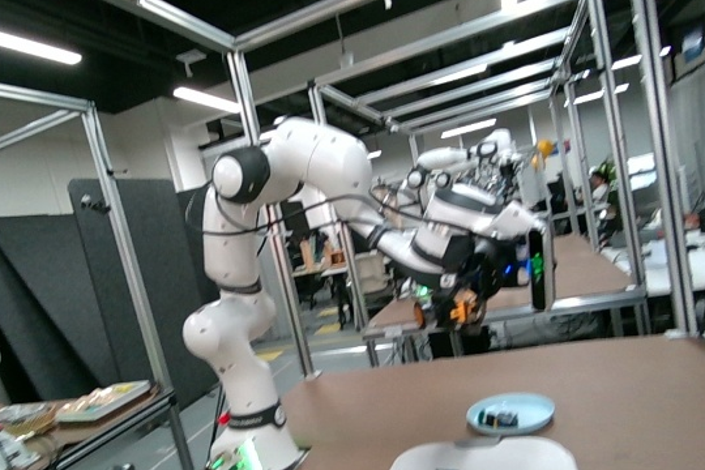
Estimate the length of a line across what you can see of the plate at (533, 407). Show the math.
Actual span ~ 17.9 cm
Edges: (468, 414), (552, 414)
Span in the image = 552 - 468 = 84 px
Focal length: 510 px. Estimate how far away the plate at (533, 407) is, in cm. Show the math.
Distance from the camera = focal length * actual span / span in the image = 510 * 17.9 / 84 = 108.7 cm
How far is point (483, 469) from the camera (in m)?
0.65
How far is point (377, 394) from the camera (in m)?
1.45
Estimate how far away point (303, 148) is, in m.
0.91
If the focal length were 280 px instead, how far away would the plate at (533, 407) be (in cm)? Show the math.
Distance from the camera = focal length * actual span / span in the image = 280 * 17.9 / 84 = 59.7 cm
